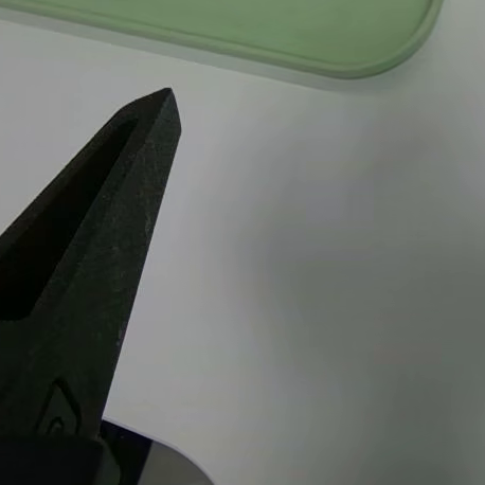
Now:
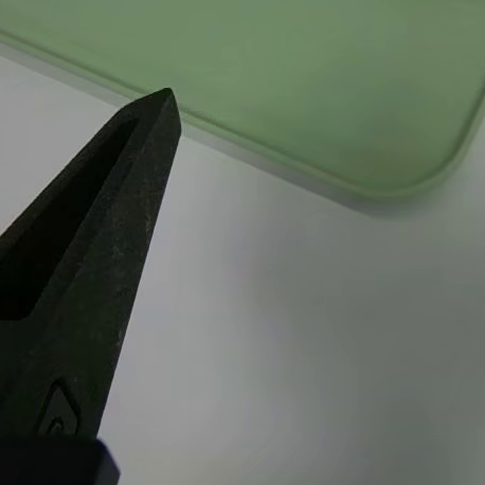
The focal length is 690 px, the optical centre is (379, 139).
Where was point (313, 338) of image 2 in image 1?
[312, 218]
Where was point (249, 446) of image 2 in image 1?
[265, 329]
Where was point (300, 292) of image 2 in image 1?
[292, 178]
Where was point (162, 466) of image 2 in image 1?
[184, 362]
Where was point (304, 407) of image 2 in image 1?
[312, 284]
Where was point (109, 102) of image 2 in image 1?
[79, 34]
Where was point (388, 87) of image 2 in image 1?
out of view
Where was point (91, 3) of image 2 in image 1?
out of view
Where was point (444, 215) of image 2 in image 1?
[423, 80]
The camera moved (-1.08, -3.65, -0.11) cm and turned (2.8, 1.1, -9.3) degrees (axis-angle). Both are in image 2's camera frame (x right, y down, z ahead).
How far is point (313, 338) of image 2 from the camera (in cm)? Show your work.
In image 1: (312, 218)
Lens distortion: small
Without the rotation = (312, 218) rotated by (-2.8, -1.1, 9.3) degrees = (283, 239)
Parallax in y = 239 - 338 = -99 px
Pixels from centre = 239 - 139 = 100 px
Depth = (focal length · move down - pixels from centre · move ahead) / parallax = (690 · (-3.65) - 100 · (-0.11)) / (-99) = (-2518.5 - (-11)) / (-99) = -2507.5 / (-99) = 25.3 cm
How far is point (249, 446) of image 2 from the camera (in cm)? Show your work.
In image 1: (265, 329)
Lens distortion: small
Without the rotation = (265, 329) rotated by (-2.8, -1.1, 9.3) degrees = (217, 344)
Parallax in y = 344 - 446 = -102 px
Pixels from centre = 344 - 139 = 205 px
Depth = (focal length · move down - pixels from centre · move ahead) / parallax = (690 · (-3.65) - 205 · (-0.11)) / (-102) = (-2518.5 - (-22.55)) / (-102) = -2495.95 / (-102) = 24.5 cm
